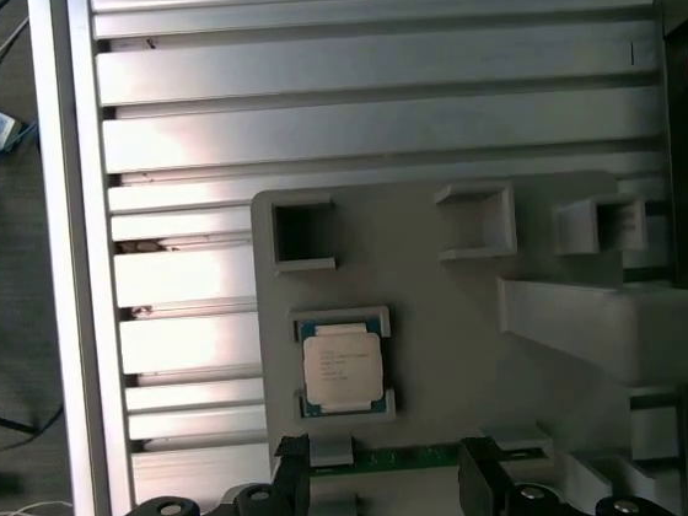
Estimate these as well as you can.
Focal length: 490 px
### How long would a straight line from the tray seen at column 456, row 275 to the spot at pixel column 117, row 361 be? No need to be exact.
About 21 cm.

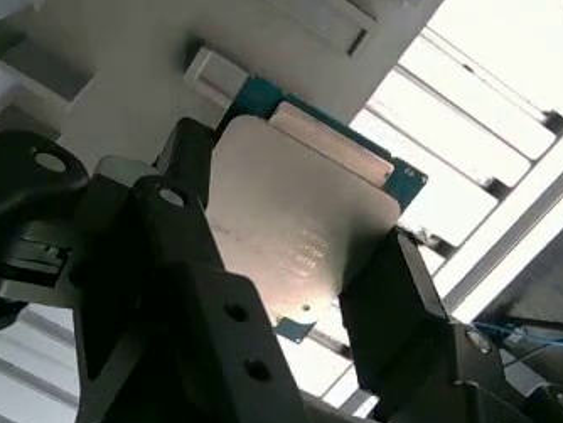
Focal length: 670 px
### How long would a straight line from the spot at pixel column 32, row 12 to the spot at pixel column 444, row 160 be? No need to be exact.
About 20 cm.

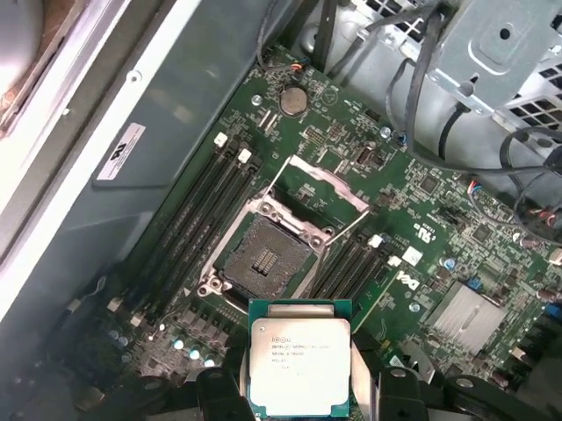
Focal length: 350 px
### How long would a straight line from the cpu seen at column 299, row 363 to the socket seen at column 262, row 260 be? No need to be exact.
About 13 cm.

